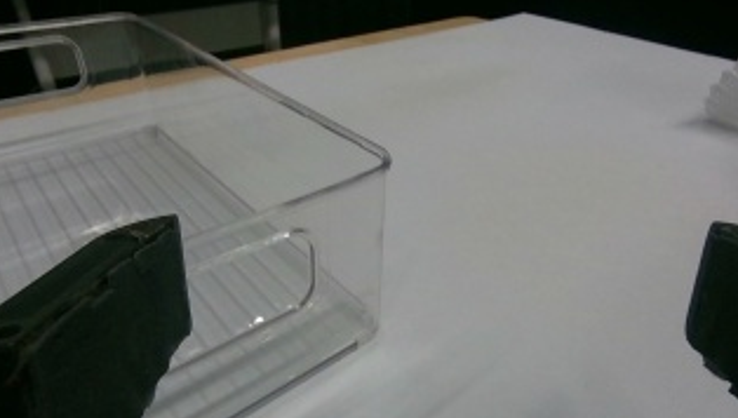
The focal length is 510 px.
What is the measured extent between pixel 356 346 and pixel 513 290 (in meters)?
0.080

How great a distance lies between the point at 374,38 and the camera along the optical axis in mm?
592

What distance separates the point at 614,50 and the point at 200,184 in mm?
481

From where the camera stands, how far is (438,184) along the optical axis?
30.9 centimetres

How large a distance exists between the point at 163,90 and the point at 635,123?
1.136 ft

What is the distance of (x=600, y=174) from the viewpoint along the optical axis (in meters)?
0.322

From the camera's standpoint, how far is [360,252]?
17.1cm

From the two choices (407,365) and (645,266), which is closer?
(407,365)

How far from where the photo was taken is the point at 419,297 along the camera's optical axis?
226mm

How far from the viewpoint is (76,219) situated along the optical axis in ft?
0.890

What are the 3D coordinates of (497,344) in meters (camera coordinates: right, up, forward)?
(0.052, -0.055, 0.203)

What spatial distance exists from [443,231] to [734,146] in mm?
257

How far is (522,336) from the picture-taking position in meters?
0.206

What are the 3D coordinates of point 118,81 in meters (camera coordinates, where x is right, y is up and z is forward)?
(-0.170, 0.087, 0.355)

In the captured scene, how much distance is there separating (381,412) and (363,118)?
0.256 meters

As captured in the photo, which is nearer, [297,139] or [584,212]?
[297,139]

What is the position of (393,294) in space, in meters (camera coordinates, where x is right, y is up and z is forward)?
(0.011, -0.038, 0.226)

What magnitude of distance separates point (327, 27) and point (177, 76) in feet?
6.449

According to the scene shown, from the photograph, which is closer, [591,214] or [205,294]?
[205,294]

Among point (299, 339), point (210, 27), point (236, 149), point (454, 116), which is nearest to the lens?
point (299, 339)

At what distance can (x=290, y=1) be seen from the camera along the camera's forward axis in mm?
2060

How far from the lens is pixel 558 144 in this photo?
1.175ft

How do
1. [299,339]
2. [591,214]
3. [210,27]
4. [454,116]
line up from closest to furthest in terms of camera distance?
1. [299,339]
2. [591,214]
3. [454,116]
4. [210,27]
